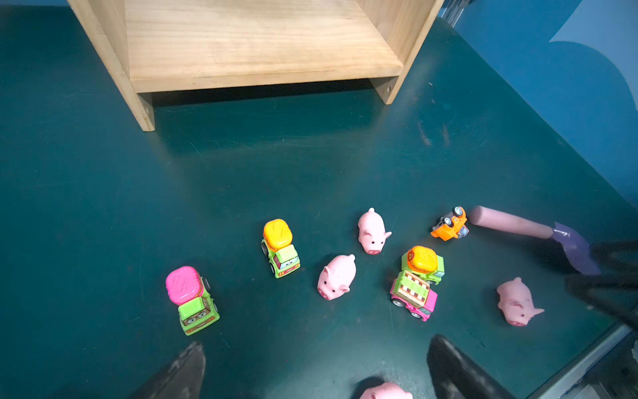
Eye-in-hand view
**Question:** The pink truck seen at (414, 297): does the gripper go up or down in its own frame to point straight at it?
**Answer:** Down

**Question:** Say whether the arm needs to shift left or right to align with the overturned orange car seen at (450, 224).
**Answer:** Right

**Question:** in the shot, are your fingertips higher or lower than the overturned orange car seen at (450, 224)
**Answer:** Lower

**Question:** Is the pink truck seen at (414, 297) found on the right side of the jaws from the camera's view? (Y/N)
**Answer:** Y

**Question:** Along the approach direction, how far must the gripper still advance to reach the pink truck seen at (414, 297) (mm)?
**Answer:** 111mm

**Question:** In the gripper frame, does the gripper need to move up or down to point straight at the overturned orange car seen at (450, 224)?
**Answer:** Down

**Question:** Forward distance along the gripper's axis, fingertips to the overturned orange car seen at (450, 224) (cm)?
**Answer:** 19.8cm

